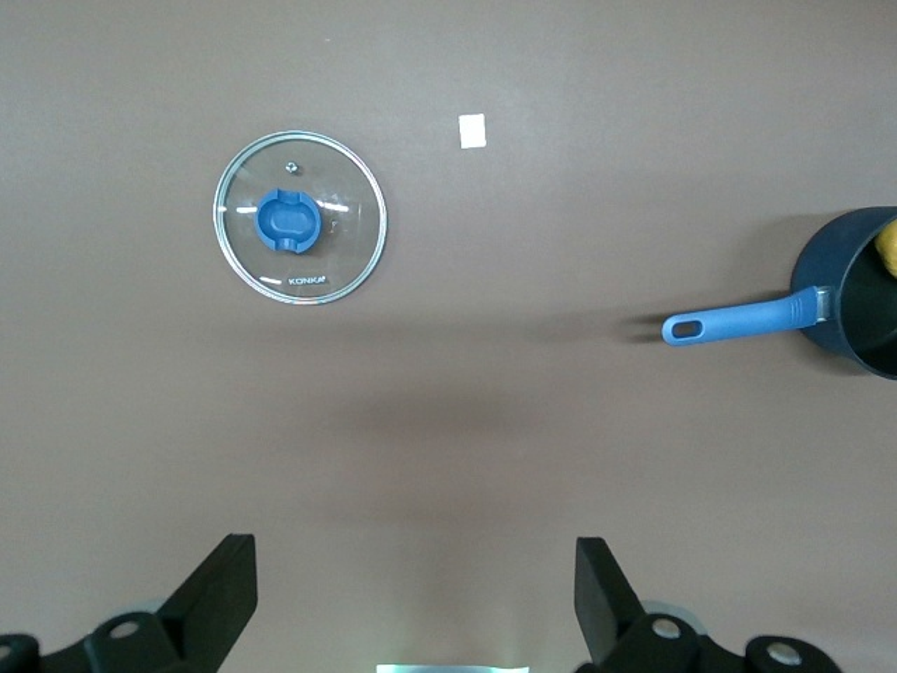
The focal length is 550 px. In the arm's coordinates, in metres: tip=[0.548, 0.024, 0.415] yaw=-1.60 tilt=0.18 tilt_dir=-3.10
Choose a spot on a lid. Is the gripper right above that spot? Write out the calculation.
Lid: at (300, 206)
Where the gripper would land: (437, 294)
Error right in the picture ≈ -0.124 m
Error up in the picture ≈ 0.094 m
Picture right, in the arm's axes = (cos(yaw), sin(yaw)) = (cos(-1.60), sin(-1.60)) = (-0.029, -1.000)
Picture up, in the arm's axes = (-sin(yaw), cos(yaw)) = (1.000, -0.029)
Move = error right * picture right + error up * picture up = -0.124 * (-0.029, -1.000) + 0.094 * (1.000, -0.029) = (0.098, 0.121) m
New position = tip + move = (0.548, 0.024) + (0.098, 0.121) = (0.646, 0.145) m
Length of the move = sqrt(0.098^2 + 0.121^2) = 0.156 m
Lined up (within 0.02 m)? 0.156 >= 0.02, so no
